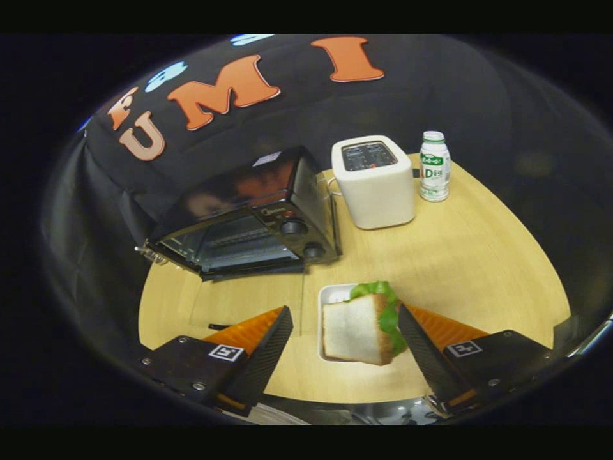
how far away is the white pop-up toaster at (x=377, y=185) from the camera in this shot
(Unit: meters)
0.315 meters
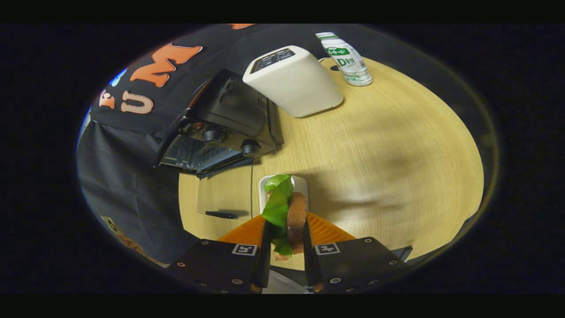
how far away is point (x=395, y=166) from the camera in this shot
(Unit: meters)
0.194 meters
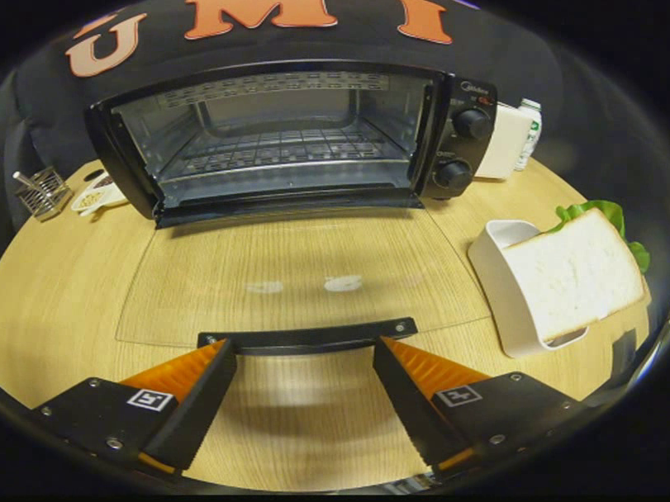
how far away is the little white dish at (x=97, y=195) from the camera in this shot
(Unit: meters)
0.339 meters
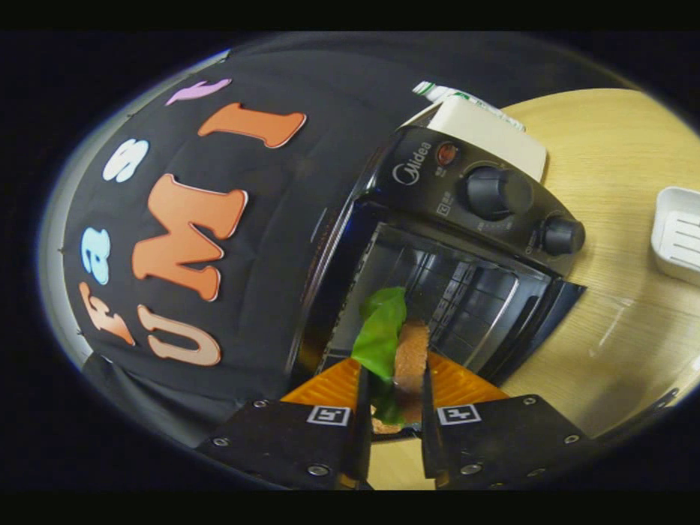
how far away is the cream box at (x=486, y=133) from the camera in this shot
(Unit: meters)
0.194 meters
